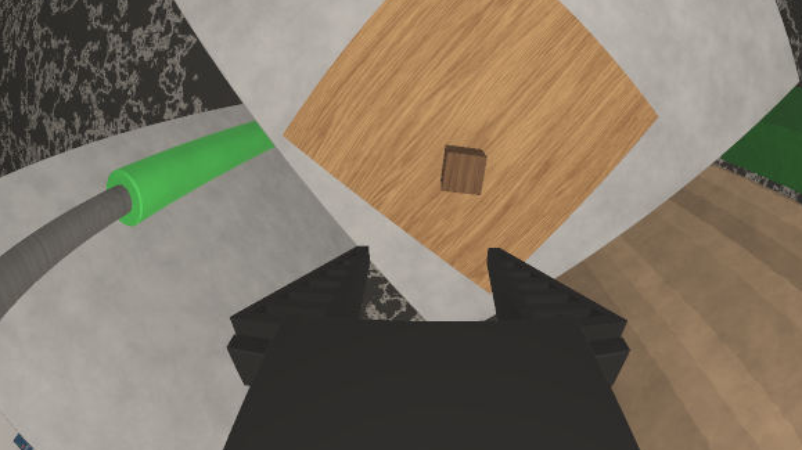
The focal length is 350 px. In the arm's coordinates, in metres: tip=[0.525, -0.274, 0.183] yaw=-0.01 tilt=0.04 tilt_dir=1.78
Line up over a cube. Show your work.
Cube: at (463, 169)
Going straight down, the gripper lands at: (430, 137)
Offset right in the image ≈ 0.034 m
Offset up in the image ≈ -0.026 m
Image right, in the arm's axes = (cos(yaw), sin(yaw)) = (cos(-0.01), sin(-0.01)) = (1.000, -0.010)
Image up, in the arm's axes = (-sin(yaw), cos(yaw)) = (0.010, 1.000)
Move = offset right × image right + offset up × image up = 0.034 × (1.000, -0.010) + (-0.026) × (0.010, 1.000) = (0.034, -0.026) m
Goal = tip + move = (0.525, -0.274) + (0.034, -0.026) = (0.559, -0.300) m
Length of the move = √(0.034² + (-0.026)²) = 0.043 m
Lined up before the move (within 0.02 m)? 0.043 ≥ 0.02, so no
